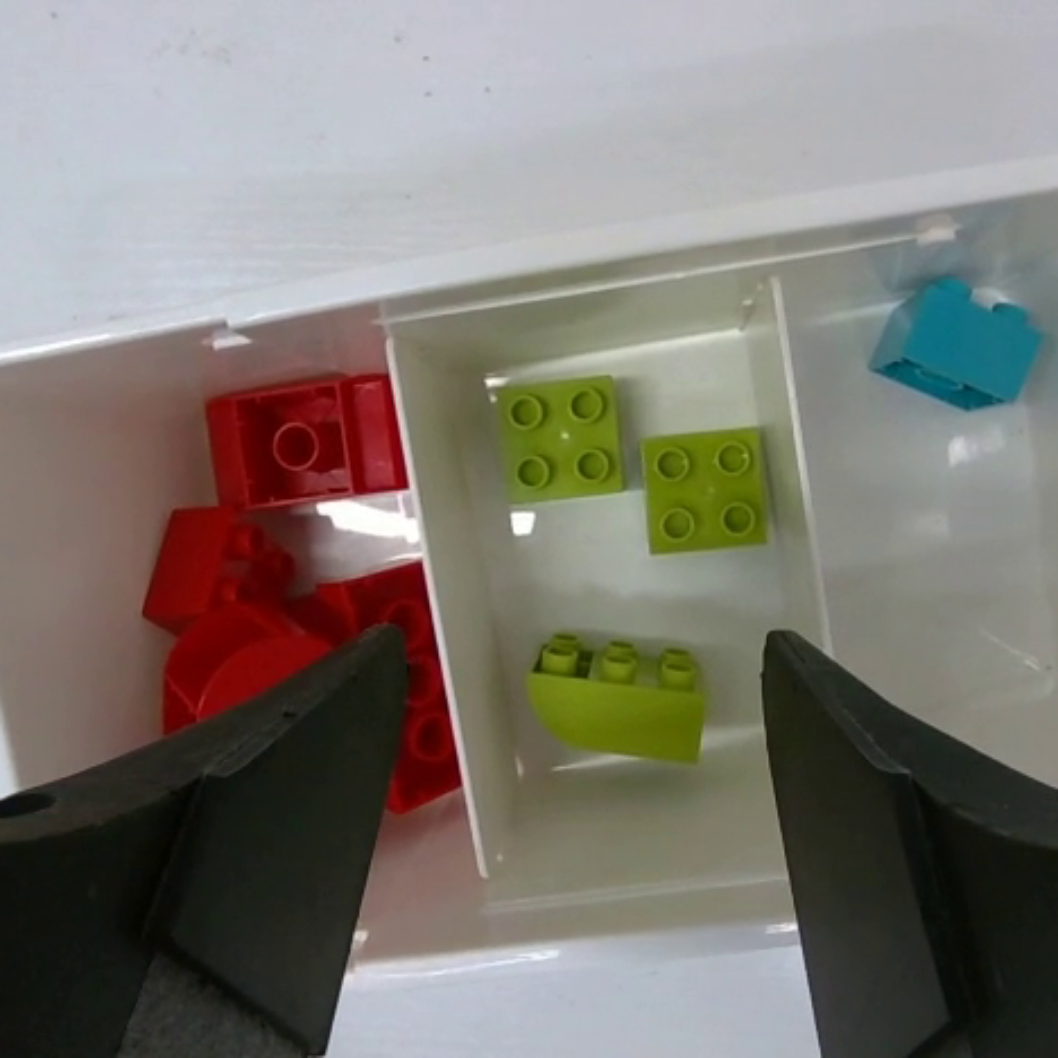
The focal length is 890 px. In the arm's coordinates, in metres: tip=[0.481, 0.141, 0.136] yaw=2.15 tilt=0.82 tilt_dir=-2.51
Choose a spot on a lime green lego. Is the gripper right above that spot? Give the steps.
Lime green lego: at (627, 701)
Where the gripper would land: (618, 580)
Offset right in the image ≈ 0.004 m
Offset up in the image ≈ -0.029 m
Image right, in the arm's axes = (cos(yaw), sin(yaw)) = (cos(2.15), sin(2.15)) = (-0.547, 0.837)
Image up, in the arm's axes = (-sin(yaw), cos(yaw)) = (-0.837, -0.547)
Move = offset right * image right + offset up * image up = 0.004 * (-0.547, 0.837) + (-0.029) * (-0.837, -0.547) = (0.022, 0.019) m
Goal = tip + move = (0.481, 0.141) + (0.022, 0.019) = (0.503, 0.160) m
Distance to move = sqrt(0.022^2 + 0.019^2) = 0.029 m
Lined up (within 0.02 m)? 0.029 >= 0.02, so no
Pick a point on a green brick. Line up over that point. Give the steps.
Green brick: at (561, 423)
Where the gripper would land: (618, 580)
Offset right in the image ≈ -0.014 m
Offset up in the image ≈ 0.044 m
Image right, in the arm's axes = (cos(yaw), sin(yaw)) = (cos(2.15), sin(2.15)) = (-0.547, 0.837)
Image up, in the arm's axes = (-sin(yaw), cos(yaw)) = (-0.837, -0.547)
Move = offset right * image right + offset up * image up = -0.014 * (-0.547, 0.837) + 0.044 * (-0.837, -0.547) = (-0.029, -0.036) m
Goal = tip + move = (0.481, 0.141) + (-0.029, -0.036) = (0.452, 0.105) m
Distance to move = sqrt((-0.029)^2 + (-0.036)^2) = 0.046 m
Lined up before the move (within 0.02 m)? 0.046 >= 0.02, so no
